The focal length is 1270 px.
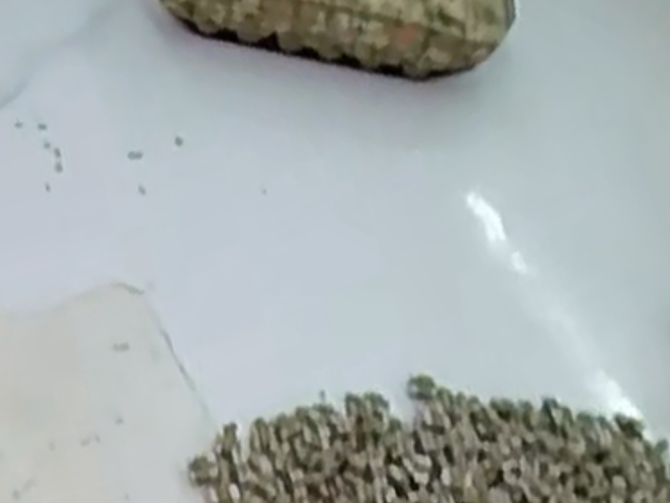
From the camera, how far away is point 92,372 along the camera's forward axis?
27.4 cm

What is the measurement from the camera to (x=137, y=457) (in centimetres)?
26.5

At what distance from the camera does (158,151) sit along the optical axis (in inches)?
12.80

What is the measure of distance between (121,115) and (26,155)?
30 millimetres

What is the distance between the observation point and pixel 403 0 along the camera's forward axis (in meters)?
0.348

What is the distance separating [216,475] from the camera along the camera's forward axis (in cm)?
26.2

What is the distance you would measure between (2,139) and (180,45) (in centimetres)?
6.6

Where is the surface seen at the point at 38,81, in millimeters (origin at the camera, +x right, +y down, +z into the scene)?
(-78, -45, 327)

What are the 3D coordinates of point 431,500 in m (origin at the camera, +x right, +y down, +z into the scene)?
(0.018, 0.049, 0.264)

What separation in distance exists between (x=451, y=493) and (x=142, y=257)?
89 millimetres

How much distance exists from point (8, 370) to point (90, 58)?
4.26 inches

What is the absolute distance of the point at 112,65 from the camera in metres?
0.341

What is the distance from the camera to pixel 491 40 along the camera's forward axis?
13.82 inches

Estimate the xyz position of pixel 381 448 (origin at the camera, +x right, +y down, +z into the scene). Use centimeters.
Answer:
(0.9, 4.0, 27.1)

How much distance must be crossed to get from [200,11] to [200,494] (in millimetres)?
142

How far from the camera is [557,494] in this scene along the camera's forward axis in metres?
0.277

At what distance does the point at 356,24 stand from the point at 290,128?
33 millimetres

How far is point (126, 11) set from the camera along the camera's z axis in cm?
35.8
